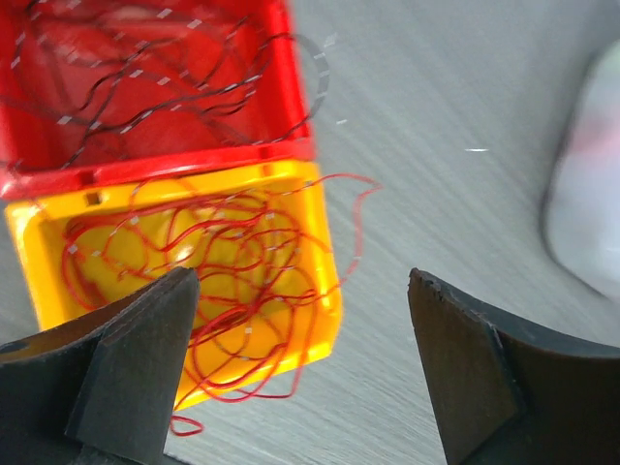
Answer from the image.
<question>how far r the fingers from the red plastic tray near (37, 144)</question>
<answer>7.2 inches</answer>
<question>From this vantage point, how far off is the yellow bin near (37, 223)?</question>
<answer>6.7 inches</answer>
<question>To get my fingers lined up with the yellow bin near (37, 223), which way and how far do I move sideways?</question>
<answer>4.7 inches left</answer>
